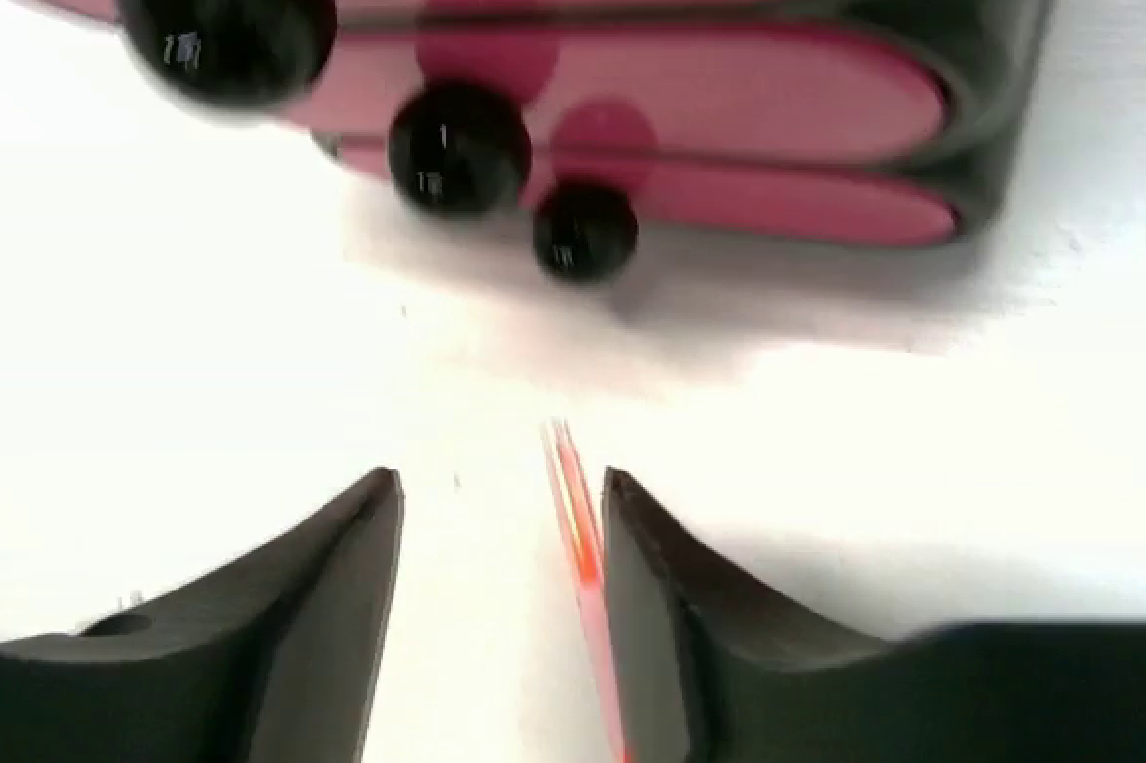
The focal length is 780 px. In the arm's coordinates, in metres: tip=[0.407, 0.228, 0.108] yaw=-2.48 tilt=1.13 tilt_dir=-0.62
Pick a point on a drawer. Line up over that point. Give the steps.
Drawer: pixel (766, 91)
Going straight down, the gripper lands at: (671, 505)
Gap right in the image: about 0.056 m
Gap up in the image: about 0.062 m
Image right, in the arm's axes = (cos(yaw), sin(yaw)) = (cos(-2.48), sin(-2.48)) = (-0.789, -0.614)
Image up, in the arm's axes = (-sin(yaw), cos(yaw)) = (0.614, -0.789)
Move = gap right * image right + gap up * image up = 0.056 * (-0.789, -0.614) + 0.062 * (0.614, -0.789) = (-0.006, -0.083) m
Target = tip + move = (0.407, 0.228) + (-0.006, -0.083) = (0.401, 0.145) m
Length of the move = sqrt((-0.006)^2 + (-0.083)^2) = 0.083 m
Lined up before the move (within 0.02 m)? 0.083 >= 0.02, so no
